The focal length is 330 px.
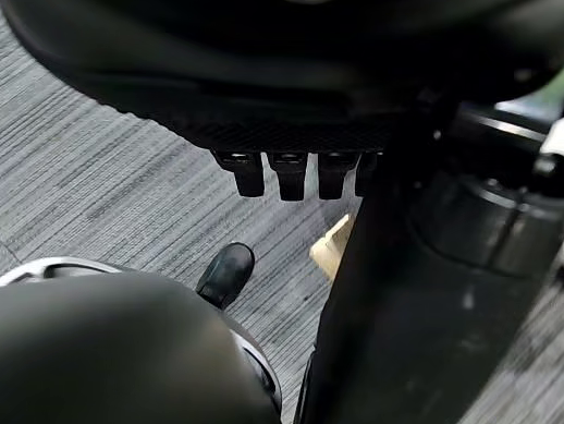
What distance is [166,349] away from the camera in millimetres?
113

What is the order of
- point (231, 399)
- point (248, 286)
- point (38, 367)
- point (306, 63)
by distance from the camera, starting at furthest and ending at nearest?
point (248, 286) → point (231, 399) → point (38, 367) → point (306, 63)

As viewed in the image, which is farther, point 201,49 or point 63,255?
point 63,255

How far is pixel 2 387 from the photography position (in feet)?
0.245

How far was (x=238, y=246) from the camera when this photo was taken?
60.3 centimetres

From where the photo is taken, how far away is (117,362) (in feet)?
0.327

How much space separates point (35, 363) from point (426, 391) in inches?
3.57

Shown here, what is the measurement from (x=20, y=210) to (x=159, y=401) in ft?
2.157

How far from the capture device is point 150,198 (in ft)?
2.026

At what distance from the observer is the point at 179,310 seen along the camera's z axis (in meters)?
0.141

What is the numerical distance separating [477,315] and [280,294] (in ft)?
1.847

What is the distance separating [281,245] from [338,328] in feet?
1.786

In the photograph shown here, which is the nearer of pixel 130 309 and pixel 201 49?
pixel 201 49

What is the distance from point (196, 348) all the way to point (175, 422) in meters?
0.032

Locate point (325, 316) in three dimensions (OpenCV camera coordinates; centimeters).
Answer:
(1.0, 2.4, 7.3)

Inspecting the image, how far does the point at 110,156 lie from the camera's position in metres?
0.629

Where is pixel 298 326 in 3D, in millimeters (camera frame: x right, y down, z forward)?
(31, 209, 590)

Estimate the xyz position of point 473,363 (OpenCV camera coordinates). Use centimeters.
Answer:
(3.4, 2.7, 5.5)

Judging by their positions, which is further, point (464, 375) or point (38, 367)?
point (38, 367)

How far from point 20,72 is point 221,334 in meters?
0.725

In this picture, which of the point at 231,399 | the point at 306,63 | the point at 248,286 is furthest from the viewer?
the point at 248,286

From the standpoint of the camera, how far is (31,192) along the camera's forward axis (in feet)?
2.031

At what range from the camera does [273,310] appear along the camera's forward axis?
59.3cm
